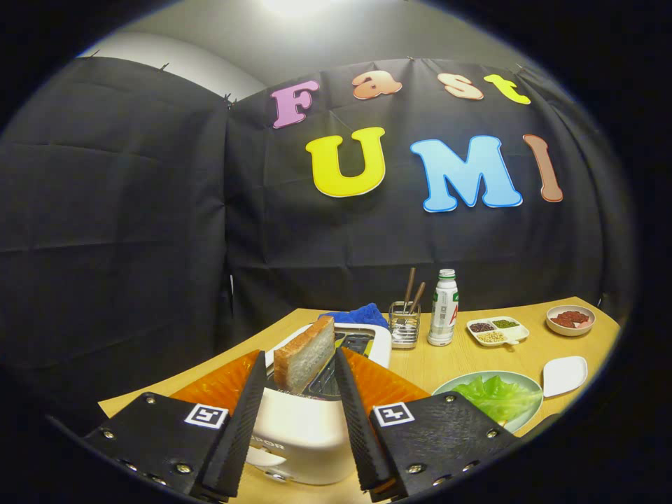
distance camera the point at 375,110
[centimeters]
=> 72.7 centimeters
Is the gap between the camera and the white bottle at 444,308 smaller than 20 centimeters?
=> nope
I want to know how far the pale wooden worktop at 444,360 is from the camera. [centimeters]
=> 40.1 centimeters
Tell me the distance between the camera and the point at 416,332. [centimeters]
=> 48.5 centimeters
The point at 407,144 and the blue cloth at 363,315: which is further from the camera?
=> the point at 407,144
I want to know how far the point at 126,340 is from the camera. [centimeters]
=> 47.3 centimeters
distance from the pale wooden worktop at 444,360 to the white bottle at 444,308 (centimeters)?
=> 13.4 centimeters
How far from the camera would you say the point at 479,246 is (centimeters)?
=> 62.7 centimeters
